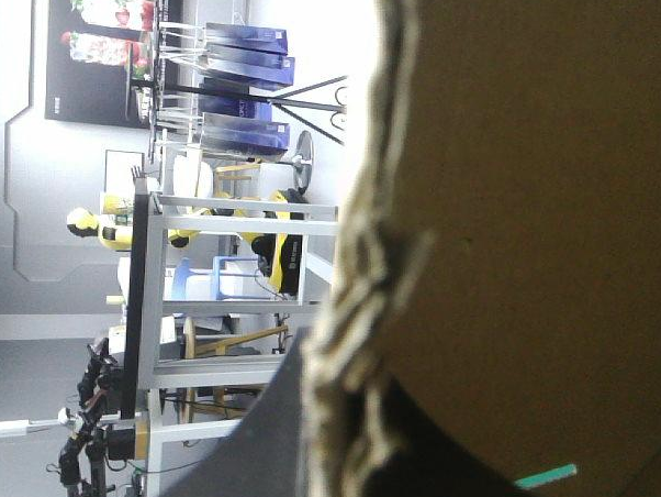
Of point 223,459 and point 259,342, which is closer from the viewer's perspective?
point 223,459

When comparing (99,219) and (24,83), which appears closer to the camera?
(99,219)

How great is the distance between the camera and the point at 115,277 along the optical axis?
560.1 cm

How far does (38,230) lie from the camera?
530.0 centimetres

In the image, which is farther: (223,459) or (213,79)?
(213,79)

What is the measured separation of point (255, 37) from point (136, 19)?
369.0cm

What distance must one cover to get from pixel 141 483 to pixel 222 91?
5.287 ft

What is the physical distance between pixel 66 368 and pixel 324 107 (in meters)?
3.952

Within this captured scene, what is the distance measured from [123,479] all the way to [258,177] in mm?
3175

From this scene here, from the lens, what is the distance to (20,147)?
16.848ft

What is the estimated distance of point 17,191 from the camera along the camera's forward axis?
17.015 ft

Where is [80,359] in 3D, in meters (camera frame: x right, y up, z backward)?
(-2.402, -1.059, -5.301)

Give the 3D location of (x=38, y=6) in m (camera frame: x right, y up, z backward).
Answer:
(-2.727, 2.271, -5.007)

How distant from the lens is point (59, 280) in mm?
5464

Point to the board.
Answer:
(527, 207)

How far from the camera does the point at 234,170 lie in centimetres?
514.0

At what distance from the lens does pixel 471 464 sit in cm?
6.9

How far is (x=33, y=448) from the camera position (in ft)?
14.198
